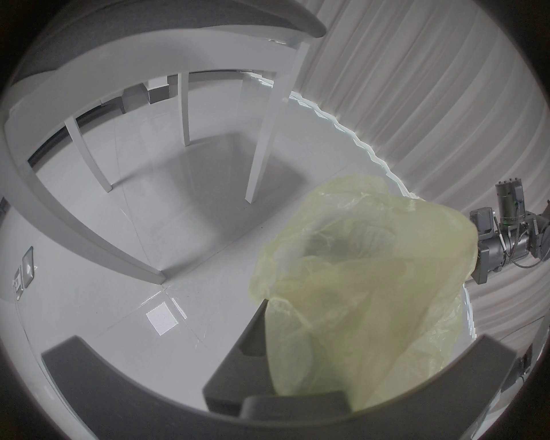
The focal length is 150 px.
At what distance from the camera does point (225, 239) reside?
381 mm

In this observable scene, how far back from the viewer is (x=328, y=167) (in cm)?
70.2

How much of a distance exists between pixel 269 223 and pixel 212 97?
98.1cm

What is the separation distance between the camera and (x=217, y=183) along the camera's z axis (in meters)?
0.458

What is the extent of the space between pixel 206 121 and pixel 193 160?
308 millimetres

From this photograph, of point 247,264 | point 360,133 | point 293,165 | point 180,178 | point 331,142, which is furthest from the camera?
point 360,133

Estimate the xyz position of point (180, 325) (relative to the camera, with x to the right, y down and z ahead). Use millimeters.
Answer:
(-211, 231, 249)

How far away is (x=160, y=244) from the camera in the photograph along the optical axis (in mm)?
318

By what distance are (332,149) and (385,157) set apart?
1.921 feet

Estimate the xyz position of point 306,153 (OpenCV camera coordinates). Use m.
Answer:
(0.159, -0.341, 0.704)

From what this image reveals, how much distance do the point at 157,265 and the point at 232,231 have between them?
0.214 metres

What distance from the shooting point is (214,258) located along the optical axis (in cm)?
34.9

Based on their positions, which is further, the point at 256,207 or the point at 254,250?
the point at 256,207

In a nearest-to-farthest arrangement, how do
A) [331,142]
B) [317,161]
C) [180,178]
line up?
[180,178]
[317,161]
[331,142]

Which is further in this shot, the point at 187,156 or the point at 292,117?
the point at 292,117

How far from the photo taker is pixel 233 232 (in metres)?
0.398

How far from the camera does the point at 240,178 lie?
49.7 centimetres

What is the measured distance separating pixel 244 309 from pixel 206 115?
0.876 metres

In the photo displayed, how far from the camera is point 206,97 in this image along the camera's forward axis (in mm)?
754

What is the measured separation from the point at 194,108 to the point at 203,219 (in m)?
0.726

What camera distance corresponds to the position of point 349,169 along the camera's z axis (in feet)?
2.541

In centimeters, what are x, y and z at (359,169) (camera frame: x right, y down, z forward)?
(51.6, -31.6, 81.7)

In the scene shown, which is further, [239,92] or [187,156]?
[239,92]
